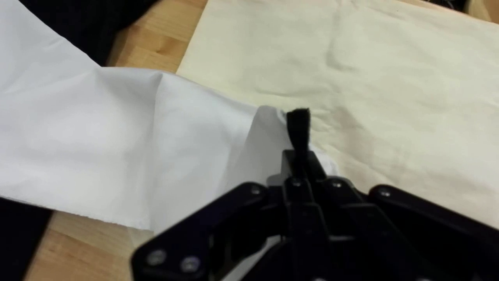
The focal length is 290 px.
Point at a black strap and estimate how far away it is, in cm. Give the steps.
Pixel: (299, 127)
Edges: (288, 133), (309, 133)
Apparent size = 309 - 288 = 21 px
True size ≈ 1.1 cm
Distance = focal length * true size / apparent size = 290 * 1.1 / 21 = 15.2 cm
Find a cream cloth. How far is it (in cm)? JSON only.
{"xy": [390, 78], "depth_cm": 32.4}
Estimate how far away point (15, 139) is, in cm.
29.0
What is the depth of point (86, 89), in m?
0.310
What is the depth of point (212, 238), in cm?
9.2
